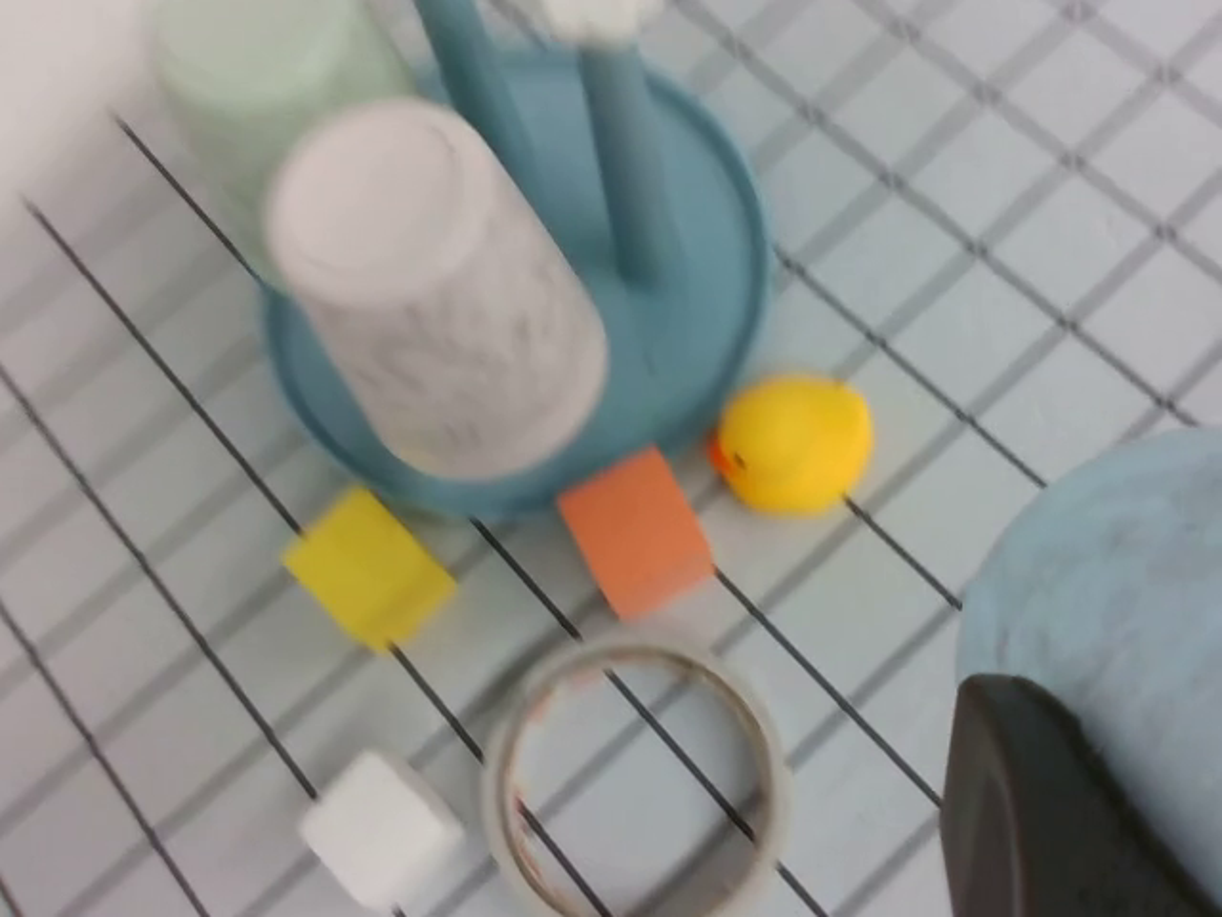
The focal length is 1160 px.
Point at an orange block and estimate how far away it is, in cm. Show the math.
Location: (634, 532)
Edge pixels: (604, 470), (673, 598)
Span in pixels = sqrt((673 - 604)^2 + (598 - 470)^2) = 145 px
Real span: about 4.7 cm
Depth = focal length * real span / span in pixels = 1160 * 4.7 / 145 = 37.6 cm
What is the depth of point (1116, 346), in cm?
40.1
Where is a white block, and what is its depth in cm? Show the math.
Location: (380, 831)
Edge pixels: (331, 782), (431, 882)
Span in pixels = sqrt((431 - 331)^2 + (882 - 782)^2) = 141 px
Real span: about 4.3 cm
Depth = focal length * real span / span in pixels = 1160 * 4.3 / 141 = 35.4 cm
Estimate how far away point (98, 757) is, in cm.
38.8
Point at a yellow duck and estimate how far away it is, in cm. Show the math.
Location: (795, 446)
Edge pixels: (716, 431), (870, 459)
Span in pixels = sqrt((870 - 716)^2 + (459 - 431)^2) = 157 px
Real span: about 5.1 cm
Depth = focal length * real span / span in pixels = 1160 * 5.1 / 157 = 37.7 cm
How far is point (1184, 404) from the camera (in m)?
0.390
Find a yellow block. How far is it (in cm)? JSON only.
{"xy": [369, 568], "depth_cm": 37.9}
